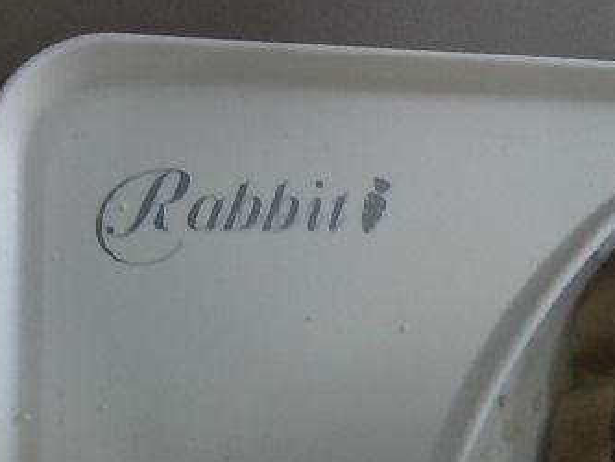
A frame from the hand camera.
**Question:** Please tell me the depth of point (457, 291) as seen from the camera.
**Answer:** About 27 cm

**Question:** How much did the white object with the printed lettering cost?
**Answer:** I can't tell its price from the photo.

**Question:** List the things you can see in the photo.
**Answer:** There is a white surface with rounded edges, a grey printed logo, a curved rim with something brownish inside it, a few small specks and a plain grey background.

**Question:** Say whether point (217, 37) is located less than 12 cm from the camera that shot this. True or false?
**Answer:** False

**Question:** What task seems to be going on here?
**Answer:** It's not clear, as no action is visible, only a close view of a white surface with a few crumbs or specks on it.

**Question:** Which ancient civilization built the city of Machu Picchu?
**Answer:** Machu Picchu was built by the Inca, in the 15th century.

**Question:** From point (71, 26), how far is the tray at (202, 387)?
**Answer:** About 11 cm

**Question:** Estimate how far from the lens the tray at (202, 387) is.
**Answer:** About 25 cm

